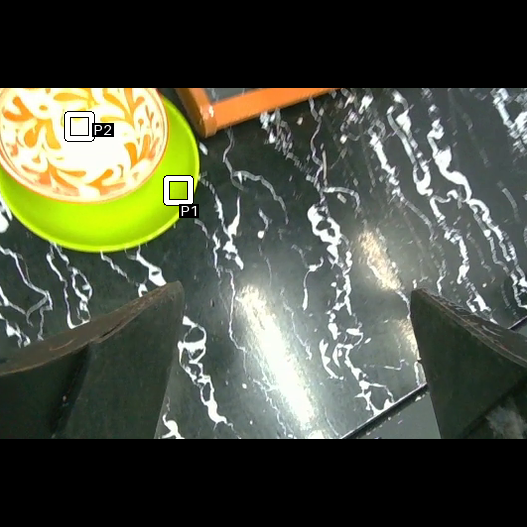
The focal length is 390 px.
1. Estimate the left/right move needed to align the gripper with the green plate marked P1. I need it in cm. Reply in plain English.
Measured left/right from the fingertips, the green plate marked P1 sits 11 centimetres left.
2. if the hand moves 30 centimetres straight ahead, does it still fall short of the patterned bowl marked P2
Nope.
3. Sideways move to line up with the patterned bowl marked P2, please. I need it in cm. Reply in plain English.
The lateral shift required before the jaws line up with the patterned bowl marked P2 is 18 centimetres left.
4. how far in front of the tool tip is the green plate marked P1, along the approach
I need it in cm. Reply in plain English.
The along-axis distance from the fingertips to the green plate marked P1 works out to 17 centimetres.
